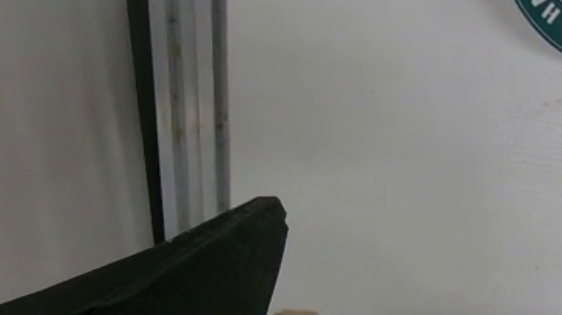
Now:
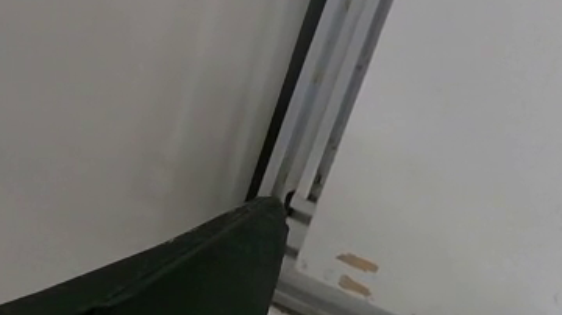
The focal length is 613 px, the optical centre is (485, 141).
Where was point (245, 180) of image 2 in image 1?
hidden
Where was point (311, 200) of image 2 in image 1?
hidden
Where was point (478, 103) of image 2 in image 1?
[363, 142]
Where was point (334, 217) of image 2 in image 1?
hidden
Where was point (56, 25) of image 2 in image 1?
out of view
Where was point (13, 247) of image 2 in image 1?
out of view
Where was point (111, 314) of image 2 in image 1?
on the gripper
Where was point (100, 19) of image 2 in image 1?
out of view
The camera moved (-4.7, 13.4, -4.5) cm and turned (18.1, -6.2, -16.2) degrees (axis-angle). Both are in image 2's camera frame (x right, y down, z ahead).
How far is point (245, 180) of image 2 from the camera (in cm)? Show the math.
In image 1: hidden, so can't triangulate
Depth by eye: about 47.8 cm
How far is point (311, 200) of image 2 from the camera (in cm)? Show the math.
In image 1: hidden, so can't triangulate
Depth by eye: about 45.7 cm
